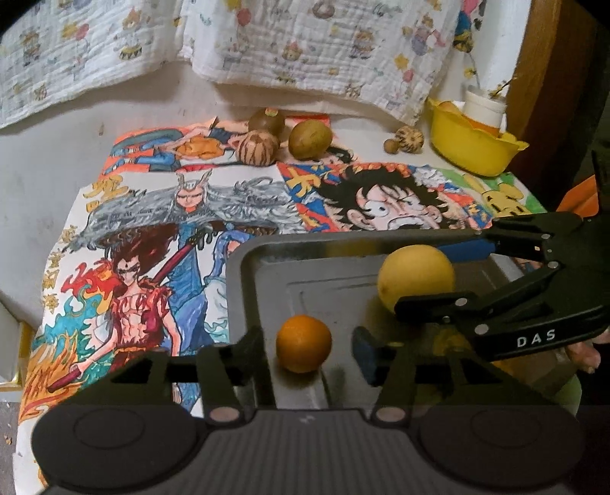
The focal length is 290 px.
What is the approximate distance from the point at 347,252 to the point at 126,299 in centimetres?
18.9

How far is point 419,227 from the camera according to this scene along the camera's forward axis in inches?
11.84

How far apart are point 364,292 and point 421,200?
0.194m

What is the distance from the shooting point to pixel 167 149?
342 millimetres

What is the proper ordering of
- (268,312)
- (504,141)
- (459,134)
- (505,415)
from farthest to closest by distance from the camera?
(459,134) → (504,141) → (268,312) → (505,415)

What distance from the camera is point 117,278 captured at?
0.186 meters

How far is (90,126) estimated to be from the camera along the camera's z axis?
32.4 cm

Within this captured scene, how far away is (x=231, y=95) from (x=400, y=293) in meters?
0.380

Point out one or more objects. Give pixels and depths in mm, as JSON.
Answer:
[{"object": "striped ball", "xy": [257, 147], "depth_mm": 319}, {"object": "small orange", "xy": [304, 343], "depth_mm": 154}, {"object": "metal tray", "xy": [244, 289], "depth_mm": 196}, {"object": "yellow bowl", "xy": [473, 149], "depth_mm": 405}, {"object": "yellow lemon", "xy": [416, 276], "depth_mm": 178}]

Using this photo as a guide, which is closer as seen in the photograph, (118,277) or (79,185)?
(118,277)

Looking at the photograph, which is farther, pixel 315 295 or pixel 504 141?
pixel 504 141

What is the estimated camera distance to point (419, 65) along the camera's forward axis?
387mm

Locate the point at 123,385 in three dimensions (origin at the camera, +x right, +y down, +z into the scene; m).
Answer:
(-0.053, 0.035, 0.063)

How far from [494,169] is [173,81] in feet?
1.898

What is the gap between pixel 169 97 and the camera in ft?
1.160

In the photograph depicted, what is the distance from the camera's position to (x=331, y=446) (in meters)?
0.048

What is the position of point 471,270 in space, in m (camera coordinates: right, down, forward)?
(0.173, 0.008, 0.263)

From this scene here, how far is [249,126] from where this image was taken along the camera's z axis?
384 mm
